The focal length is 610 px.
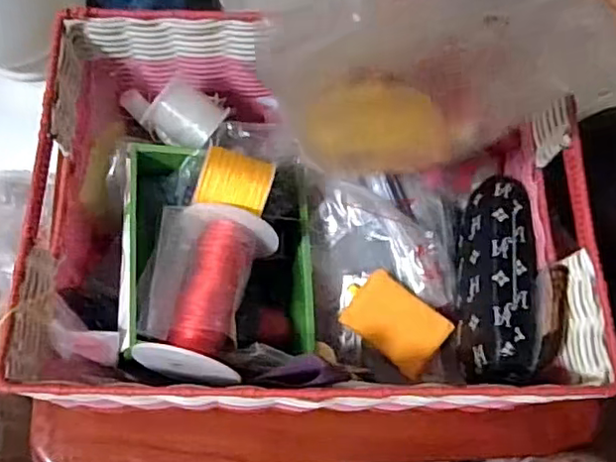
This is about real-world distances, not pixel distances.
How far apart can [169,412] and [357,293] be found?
17.3cm

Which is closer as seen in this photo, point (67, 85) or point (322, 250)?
point (67, 85)

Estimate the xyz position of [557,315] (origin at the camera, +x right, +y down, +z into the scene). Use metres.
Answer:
(0.160, 0.054, 0.400)

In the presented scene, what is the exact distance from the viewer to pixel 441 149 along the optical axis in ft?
0.98

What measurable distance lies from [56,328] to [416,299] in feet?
0.79

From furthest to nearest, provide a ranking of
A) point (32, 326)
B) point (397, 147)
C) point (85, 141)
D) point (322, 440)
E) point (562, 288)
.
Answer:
1. point (322, 440)
2. point (85, 141)
3. point (562, 288)
4. point (32, 326)
5. point (397, 147)

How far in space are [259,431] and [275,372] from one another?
144mm

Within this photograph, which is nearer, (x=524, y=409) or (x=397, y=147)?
(x=397, y=147)

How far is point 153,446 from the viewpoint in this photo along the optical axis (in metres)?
0.47

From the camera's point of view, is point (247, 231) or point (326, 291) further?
point (326, 291)

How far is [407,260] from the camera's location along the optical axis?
451mm

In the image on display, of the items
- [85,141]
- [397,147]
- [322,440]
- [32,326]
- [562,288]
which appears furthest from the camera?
[322,440]

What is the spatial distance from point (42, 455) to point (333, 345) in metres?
0.24

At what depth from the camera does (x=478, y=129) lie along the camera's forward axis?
29.1 centimetres

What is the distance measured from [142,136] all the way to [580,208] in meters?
0.33

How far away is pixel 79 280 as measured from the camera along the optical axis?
442mm

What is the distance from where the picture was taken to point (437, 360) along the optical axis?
463 mm

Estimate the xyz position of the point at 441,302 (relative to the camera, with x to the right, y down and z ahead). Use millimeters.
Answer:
(99, 53, 460)

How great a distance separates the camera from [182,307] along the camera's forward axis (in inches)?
14.55

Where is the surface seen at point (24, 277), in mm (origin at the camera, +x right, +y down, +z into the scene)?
(-166, 27, 353)

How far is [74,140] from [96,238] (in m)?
0.09

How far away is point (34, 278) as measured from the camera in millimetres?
366

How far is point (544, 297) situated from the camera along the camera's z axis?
41.4 centimetres
